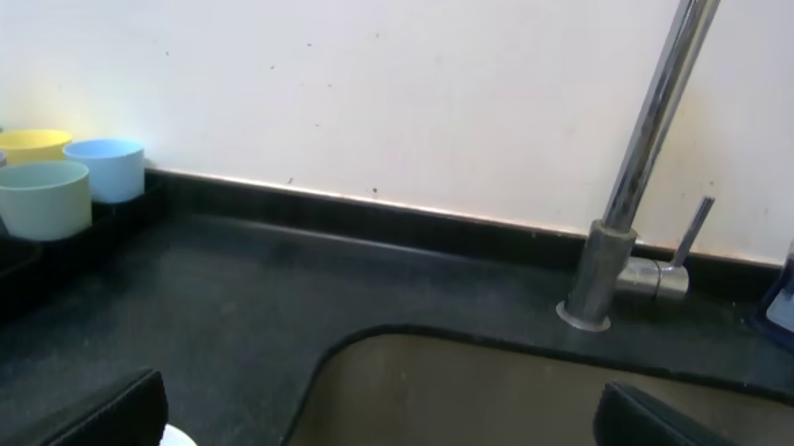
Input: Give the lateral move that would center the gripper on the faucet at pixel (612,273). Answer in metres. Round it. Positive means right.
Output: 0.19
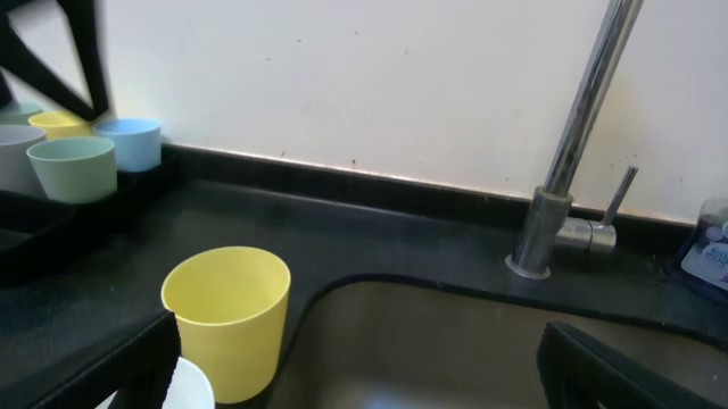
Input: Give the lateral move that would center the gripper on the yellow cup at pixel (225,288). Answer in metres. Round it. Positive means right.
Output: -0.10
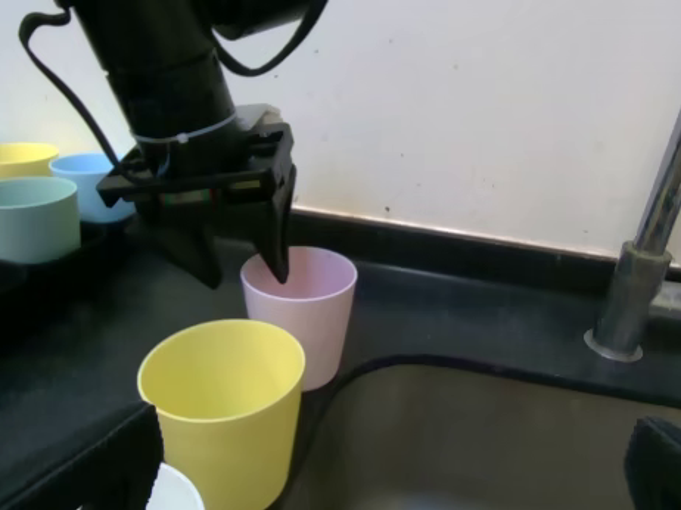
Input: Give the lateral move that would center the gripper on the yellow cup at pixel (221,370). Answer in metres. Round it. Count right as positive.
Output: -0.10
